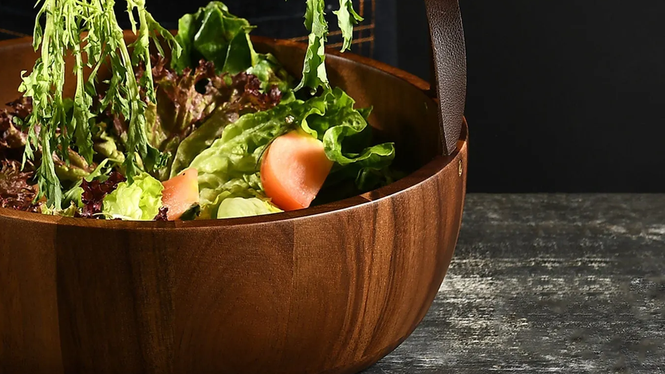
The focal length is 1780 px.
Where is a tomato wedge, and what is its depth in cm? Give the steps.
Pixel: (293, 169)
Edges: (282, 209), (304, 131)
Size in the image = √((304 − 282)² + (209 − 131)²) = 81 px
Real size ≈ 4.7 cm
Distance = focal length × real size / size in the image = 1780 × 4.7 / 81 = 103.3 cm
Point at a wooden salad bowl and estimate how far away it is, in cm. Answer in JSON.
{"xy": [151, 273], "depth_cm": 89.8}
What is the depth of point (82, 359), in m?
0.921
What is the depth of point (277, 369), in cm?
93.6
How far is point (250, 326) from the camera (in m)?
0.914
